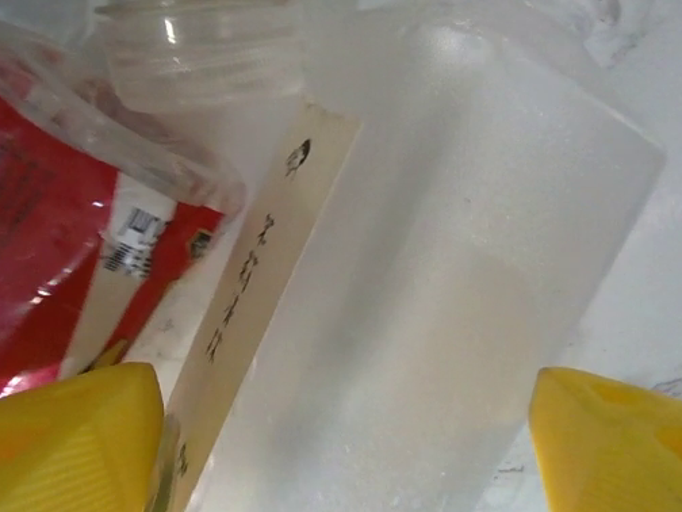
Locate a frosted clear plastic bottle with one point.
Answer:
(451,272)

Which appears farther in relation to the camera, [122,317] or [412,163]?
[412,163]

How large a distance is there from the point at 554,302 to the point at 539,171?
3.6 centimetres

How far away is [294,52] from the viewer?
0.106 meters

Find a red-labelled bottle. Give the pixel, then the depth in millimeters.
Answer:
(4, 205), 77 millimeters

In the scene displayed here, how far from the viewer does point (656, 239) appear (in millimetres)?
140

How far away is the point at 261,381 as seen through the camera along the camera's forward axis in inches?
5.80

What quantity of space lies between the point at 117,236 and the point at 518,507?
138mm

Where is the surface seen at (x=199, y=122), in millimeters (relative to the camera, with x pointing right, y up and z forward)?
(-35, 33, 131)

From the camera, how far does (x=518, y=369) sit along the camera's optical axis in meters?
0.147

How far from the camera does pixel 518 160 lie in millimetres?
132

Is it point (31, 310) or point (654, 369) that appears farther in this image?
point (654, 369)

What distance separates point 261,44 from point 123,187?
41mm

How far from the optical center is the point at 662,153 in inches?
5.32

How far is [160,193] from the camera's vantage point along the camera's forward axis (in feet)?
0.269

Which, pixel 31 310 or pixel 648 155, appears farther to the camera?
pixel 648 155

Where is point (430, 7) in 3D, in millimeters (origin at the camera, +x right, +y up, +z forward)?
(22, 61, 126)

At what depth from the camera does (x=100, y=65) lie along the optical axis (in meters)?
0.125

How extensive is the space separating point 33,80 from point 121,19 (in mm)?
21
